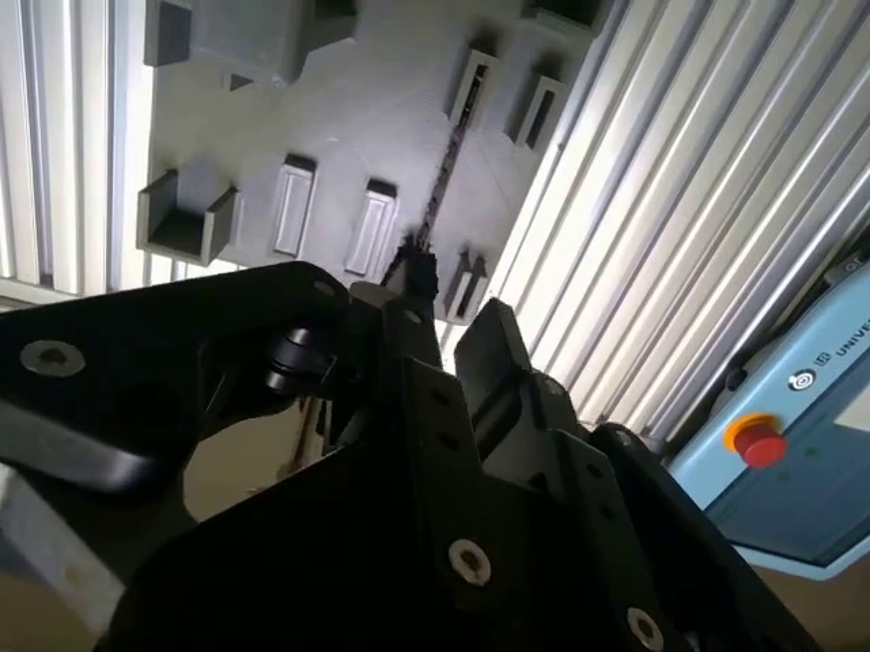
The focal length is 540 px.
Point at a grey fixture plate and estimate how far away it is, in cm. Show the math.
Position in the image: (367, 107)
Endpoints: (152, 146), (544, 146)
Apparent size = 544 - 152 = 392 px
True size ≈ 21.3 cm
Depth = focal length × true size / apparent size = 540 × 21.3 / 392 = 29.3 cm
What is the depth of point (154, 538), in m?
0.06
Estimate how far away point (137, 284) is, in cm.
34.8
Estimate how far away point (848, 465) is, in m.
0.40
